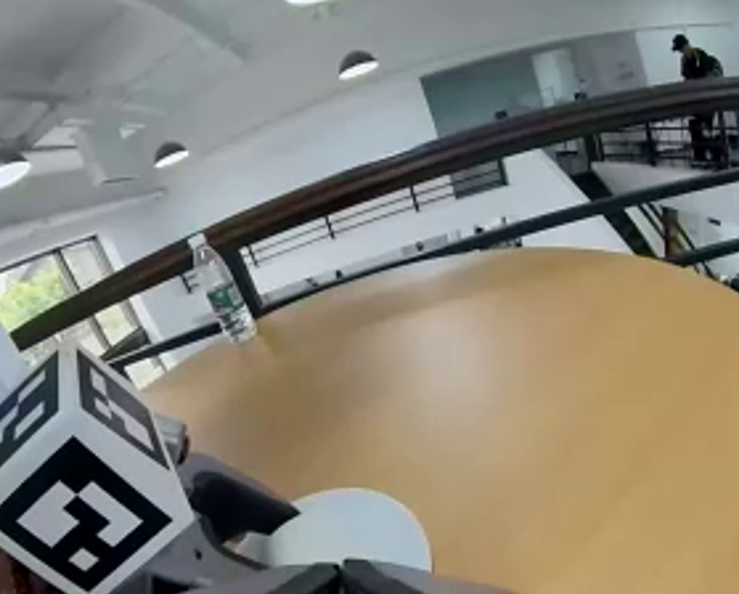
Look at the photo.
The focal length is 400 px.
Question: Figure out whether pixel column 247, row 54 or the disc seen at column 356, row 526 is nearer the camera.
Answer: The disc seen at column 356, row 526.

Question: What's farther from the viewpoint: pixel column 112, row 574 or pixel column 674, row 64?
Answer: Pixel column 674, row 64.

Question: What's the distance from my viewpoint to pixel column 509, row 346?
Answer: 16.9 in.

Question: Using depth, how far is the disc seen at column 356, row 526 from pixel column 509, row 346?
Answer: 10.5 in.

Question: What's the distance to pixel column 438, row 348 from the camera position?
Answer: 18.9 in.

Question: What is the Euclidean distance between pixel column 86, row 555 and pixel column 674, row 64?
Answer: 326.8 in.

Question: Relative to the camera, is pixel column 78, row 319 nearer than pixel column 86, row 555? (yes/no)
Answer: No.

